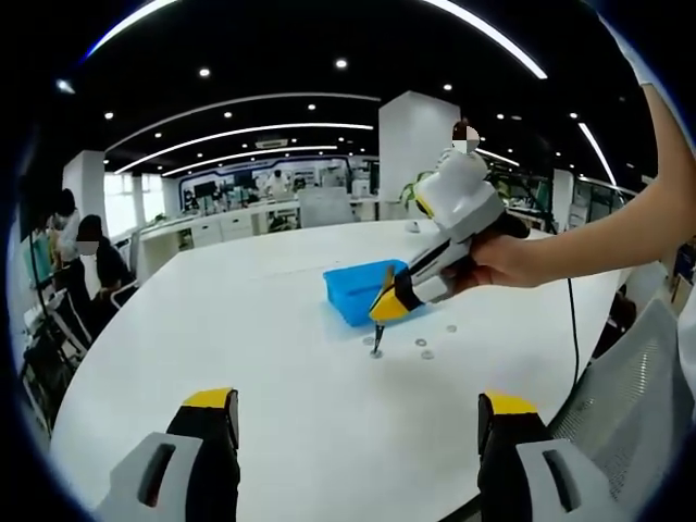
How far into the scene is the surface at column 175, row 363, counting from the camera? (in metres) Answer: I'd say 0.248 m.
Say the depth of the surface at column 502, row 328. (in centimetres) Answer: I'd estimate 32.4 cm.
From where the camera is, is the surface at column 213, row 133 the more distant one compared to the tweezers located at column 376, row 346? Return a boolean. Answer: true
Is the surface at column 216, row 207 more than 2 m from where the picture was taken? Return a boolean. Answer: true
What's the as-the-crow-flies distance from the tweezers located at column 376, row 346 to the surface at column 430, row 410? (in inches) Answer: Approximately 4.6 in.
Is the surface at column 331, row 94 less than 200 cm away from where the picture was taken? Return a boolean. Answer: false
